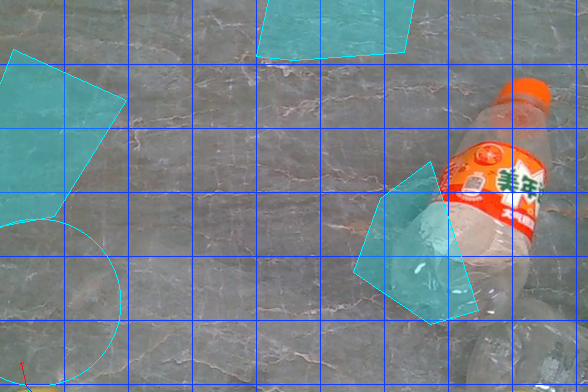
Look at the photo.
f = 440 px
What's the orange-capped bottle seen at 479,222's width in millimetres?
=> 55
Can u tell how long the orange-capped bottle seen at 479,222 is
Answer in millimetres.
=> 110
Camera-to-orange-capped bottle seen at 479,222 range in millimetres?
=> 207
